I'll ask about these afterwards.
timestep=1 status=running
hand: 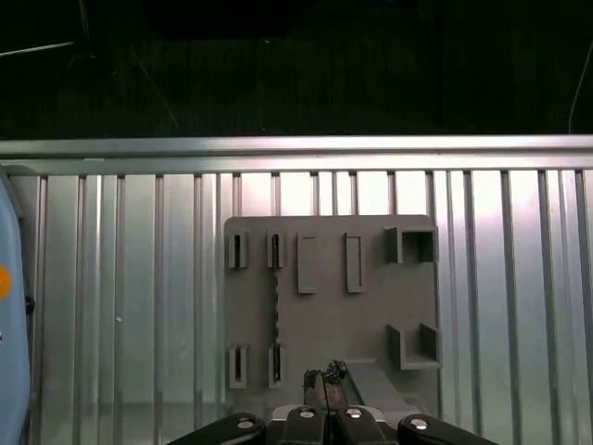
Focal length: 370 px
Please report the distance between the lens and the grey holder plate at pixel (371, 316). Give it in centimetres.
~36.2 centimetres

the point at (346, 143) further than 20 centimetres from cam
yes

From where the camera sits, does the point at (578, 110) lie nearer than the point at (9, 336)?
no

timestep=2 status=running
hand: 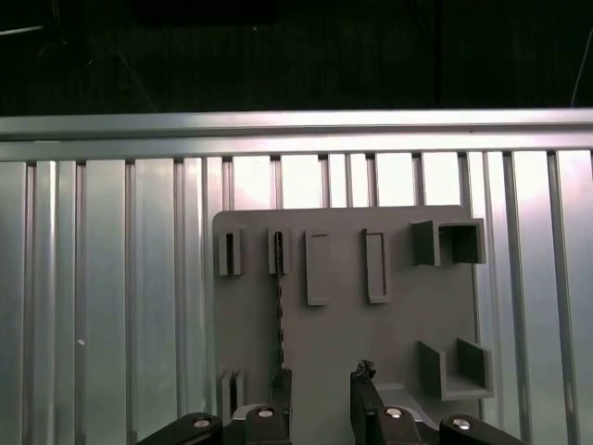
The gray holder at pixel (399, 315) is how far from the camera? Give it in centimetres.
~29.4 centimetres

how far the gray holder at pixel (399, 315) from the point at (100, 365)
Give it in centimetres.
~24.1 centimetres

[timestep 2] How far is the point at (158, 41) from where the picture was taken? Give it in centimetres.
~113.4 centimetres

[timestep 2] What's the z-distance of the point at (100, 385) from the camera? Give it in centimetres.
~28.6 centimetres

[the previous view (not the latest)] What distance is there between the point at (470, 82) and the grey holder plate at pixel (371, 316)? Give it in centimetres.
~116.2 centimetres

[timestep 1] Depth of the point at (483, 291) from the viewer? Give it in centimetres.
~37.1 centimetres

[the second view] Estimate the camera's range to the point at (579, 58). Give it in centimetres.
~120.3 centimetres

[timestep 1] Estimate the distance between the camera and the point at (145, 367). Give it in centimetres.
~36.2 centimetres

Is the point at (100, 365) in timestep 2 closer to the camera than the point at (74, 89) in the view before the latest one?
yes

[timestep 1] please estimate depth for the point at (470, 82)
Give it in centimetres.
~122.9 centimetres

